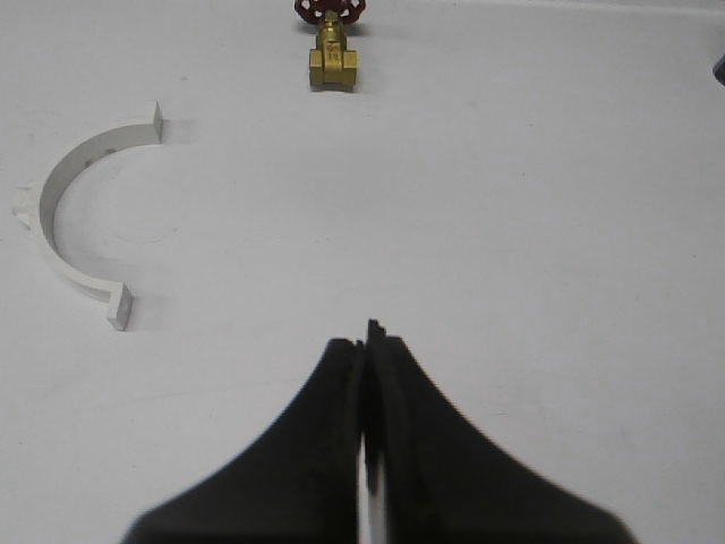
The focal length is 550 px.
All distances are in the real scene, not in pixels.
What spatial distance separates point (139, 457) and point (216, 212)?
14.9 centimetres

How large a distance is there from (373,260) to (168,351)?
0.133 meters

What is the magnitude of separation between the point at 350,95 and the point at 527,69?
14.7cm

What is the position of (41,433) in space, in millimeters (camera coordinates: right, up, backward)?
(-165, -96, -287)

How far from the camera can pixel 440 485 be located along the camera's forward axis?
67mm

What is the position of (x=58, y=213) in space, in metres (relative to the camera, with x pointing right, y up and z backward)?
(-0.189, 0.021, -0.347)

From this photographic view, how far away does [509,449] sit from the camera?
0.308 meters

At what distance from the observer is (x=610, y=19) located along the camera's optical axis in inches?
19.16

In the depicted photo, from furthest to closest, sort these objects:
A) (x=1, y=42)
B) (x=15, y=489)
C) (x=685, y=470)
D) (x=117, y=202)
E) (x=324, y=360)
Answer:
(x=1, y=42) → (x=117, y=202) → (x=685, y=470) → (x=15, y=489) → (x=324, y=360)

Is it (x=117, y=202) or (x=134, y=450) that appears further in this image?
(x=117, y=202)

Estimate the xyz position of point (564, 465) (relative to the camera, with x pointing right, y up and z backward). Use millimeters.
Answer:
(111, -120, -308)

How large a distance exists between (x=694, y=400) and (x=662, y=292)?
6.9cm

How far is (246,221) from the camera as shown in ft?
1.169

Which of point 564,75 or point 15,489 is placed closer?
point 15,489

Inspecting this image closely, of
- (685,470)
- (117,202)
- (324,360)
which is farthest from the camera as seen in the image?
(117,202)

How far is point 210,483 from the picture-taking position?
67mm

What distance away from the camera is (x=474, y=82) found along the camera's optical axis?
1.425 ft

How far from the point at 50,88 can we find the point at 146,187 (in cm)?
10.8

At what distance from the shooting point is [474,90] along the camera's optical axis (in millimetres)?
430

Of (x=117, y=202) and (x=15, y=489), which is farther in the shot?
(x=117, y=202)

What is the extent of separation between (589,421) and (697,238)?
16.1cm

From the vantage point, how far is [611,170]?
40.7 centimetres

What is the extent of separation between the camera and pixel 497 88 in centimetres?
43.4
